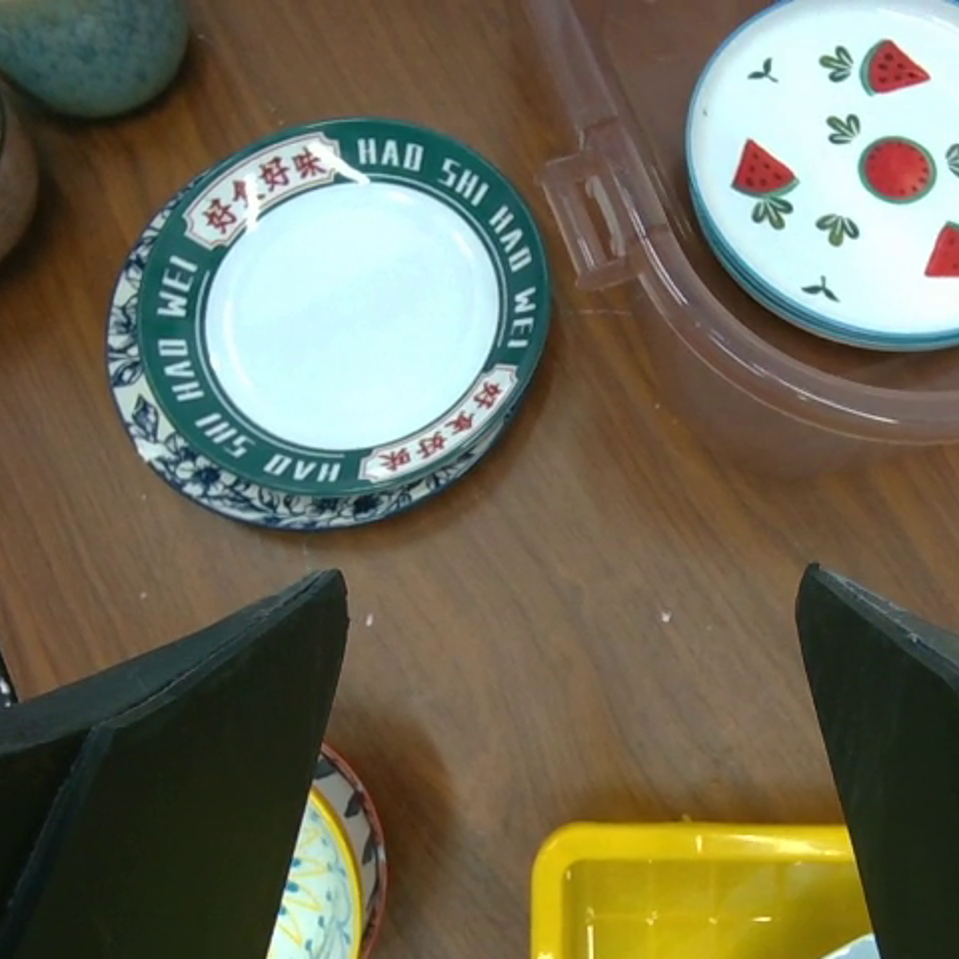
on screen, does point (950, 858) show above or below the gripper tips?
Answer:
below
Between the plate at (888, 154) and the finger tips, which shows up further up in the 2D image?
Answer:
the plate at (888, 154)
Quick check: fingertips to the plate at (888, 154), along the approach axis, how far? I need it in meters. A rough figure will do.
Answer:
0.31 meters
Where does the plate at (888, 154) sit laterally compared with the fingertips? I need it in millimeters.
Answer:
right: 163 millimeters
